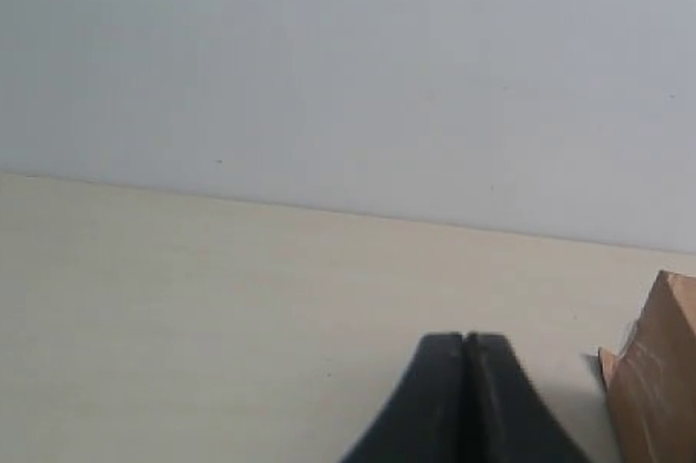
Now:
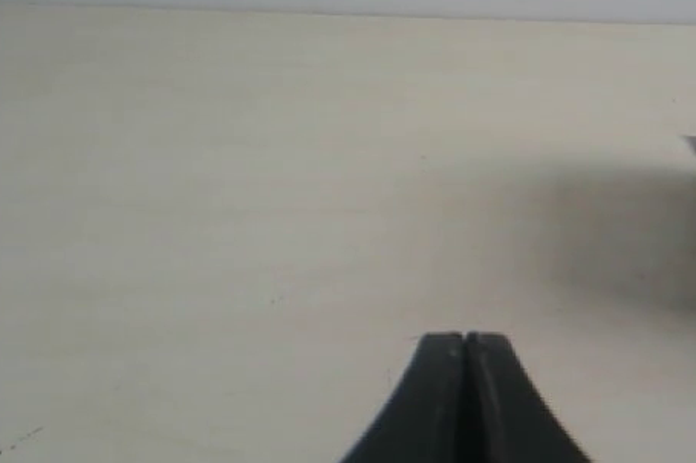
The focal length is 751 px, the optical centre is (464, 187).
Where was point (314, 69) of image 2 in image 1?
[232, 257]
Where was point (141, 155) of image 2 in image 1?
[39, 336]
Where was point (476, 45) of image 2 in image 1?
[394, 245]
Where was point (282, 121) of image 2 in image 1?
[192, 310]
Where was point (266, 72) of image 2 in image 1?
[184, 257]
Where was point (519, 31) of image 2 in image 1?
[436, 235]
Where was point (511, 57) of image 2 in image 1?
[426, 260]
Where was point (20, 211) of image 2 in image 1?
out of view
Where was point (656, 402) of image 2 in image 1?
out of view
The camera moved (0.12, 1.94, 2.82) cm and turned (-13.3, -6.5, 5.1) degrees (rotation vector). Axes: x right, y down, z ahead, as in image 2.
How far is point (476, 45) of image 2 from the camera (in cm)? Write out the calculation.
Match in image 1: (394, 245)
Lens distortion: small
Corrected for the turn = (394, 245) rotated by (13.3, 6.5, -5.1) degrees = (477, 72)
Shift in y = 72 − 45 = 27 px
Pixels from centre = 72 − 187 = -115 px
Depth = (focal length × move down − pixels from centre × move ahead) / shift = (751 × 1.94 − (-115) × 2.82) / 27 = (1456.94 − (-324.3)) / 27 = 1781.24 / 27 = 66.0 cm
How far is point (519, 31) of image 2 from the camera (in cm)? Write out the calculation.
Match in image 1: (436, 235)
Lens distortion: small
Corrected for the turn = (436, 235) rotated by (13.3, 6.5, -5.1) degrees = (518, 58)
Shift in y = 58 − 31 = 27 px
Pixels from centre = 58 − 187 = -129 px
Depth = (focal length × move down − pixels from centre × move ahead) / shift = (751 × 1.94 − (-129) × 2.82) / 27 = (1456.94 − (-363.78)) / 27 = 1820.72 / 27 = 67.4 cm
